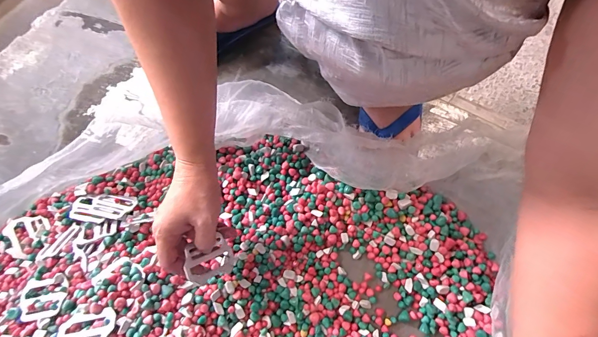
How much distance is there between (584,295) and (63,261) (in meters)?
0.539

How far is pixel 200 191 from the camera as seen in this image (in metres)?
0.324

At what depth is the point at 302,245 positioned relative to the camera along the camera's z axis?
42.9cm

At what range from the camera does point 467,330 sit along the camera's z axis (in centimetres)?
39.2

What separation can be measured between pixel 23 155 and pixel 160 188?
0.795 feet

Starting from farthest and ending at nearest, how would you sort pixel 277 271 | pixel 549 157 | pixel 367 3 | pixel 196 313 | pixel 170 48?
pixel 277 271
pixel 196 313
pixel 170 48
pixel 549 157
pixel 367 3

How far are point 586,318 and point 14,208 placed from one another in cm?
68.2

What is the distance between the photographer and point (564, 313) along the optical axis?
0.808ft

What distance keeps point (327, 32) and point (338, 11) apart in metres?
0.028

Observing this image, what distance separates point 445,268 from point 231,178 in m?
0.311

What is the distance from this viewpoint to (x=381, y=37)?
167 mm

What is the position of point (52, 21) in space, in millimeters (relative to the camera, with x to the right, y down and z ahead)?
(-465, -277, 624)

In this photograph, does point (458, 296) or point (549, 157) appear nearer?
point (549, 157)

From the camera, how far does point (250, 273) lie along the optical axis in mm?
407

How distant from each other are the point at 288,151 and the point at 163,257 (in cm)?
22.2

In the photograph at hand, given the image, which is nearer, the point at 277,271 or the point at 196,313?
the point at 196,313

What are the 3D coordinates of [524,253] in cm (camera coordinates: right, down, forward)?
(19.0, 7.1, 26.8)

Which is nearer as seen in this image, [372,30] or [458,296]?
[372,30]

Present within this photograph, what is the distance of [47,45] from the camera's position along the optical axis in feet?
1.957

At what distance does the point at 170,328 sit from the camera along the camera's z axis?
1.188 feet

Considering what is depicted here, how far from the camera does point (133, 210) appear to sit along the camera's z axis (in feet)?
1.534

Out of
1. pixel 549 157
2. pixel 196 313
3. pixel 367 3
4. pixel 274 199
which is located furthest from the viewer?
pixel 274 199

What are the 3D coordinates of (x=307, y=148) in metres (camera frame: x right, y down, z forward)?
(0.013, -0.029, 0.480)
